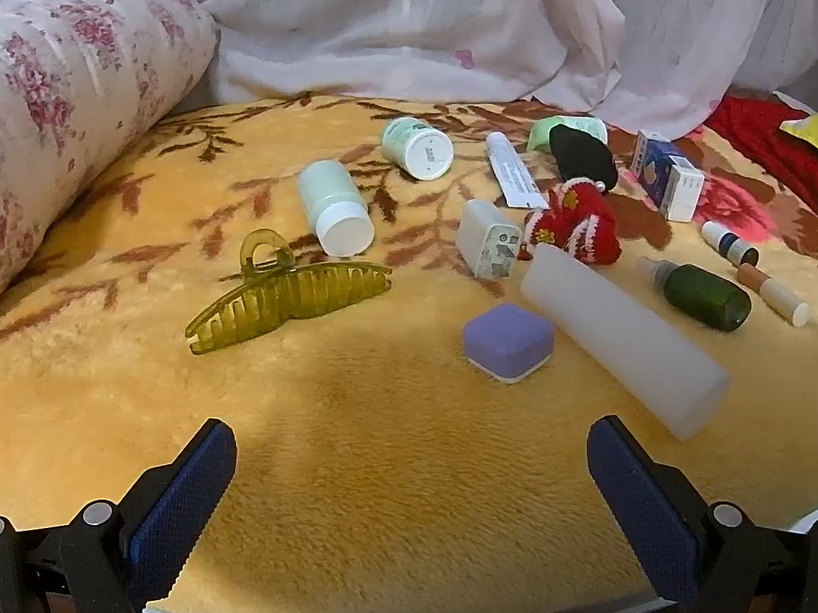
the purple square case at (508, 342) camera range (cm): 17
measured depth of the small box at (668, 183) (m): 0.35
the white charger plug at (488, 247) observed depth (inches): 10
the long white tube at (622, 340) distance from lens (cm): 16
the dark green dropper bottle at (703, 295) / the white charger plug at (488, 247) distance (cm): 13
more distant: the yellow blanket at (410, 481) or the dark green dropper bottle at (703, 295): dark green dropper bottle
